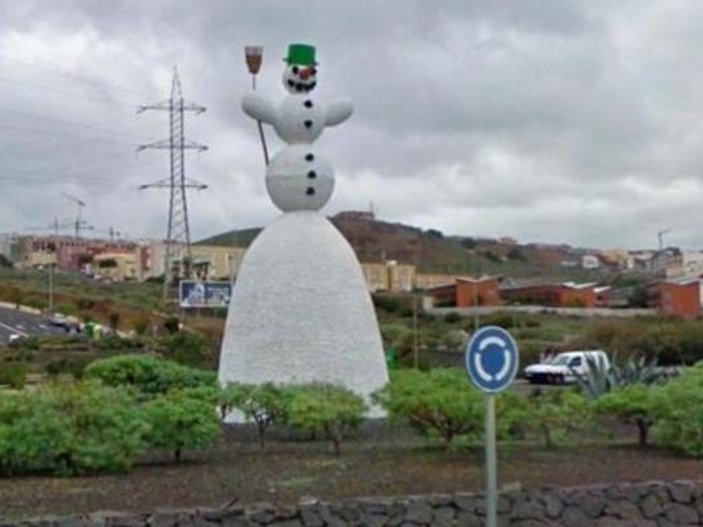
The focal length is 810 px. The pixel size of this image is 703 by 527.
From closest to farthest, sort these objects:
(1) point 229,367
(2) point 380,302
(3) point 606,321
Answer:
(1) point 229,367, (3) point 606,321, (2) point 380,302

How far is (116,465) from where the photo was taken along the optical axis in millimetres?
7278

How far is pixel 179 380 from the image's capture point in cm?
1229

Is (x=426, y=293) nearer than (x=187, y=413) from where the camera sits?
No

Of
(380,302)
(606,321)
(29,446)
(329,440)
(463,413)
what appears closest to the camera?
(29,446)

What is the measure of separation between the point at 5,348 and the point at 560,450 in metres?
33.3

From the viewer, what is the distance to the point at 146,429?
739cm

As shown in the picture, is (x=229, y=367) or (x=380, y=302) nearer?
(x=229, y=367)

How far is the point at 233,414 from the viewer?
1117cm

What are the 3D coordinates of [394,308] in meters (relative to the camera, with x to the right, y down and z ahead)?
(2.72, 3.12, 57.70)

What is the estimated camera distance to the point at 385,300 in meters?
60.5

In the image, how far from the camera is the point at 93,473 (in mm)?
7236

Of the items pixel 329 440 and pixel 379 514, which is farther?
pixel 329 440

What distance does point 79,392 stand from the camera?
7407mm

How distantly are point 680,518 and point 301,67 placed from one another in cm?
892

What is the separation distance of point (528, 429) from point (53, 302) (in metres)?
64.5

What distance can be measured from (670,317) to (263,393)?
44837mm

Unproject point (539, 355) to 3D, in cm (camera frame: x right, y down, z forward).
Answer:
(762, 392, 3649)

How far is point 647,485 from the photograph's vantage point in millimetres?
6396

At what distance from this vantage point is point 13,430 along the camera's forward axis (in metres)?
6.81

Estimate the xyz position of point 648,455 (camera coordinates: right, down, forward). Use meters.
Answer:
(2.99, 2.01, 9.22)

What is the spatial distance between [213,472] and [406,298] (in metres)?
58.7

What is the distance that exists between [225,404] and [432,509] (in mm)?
4321
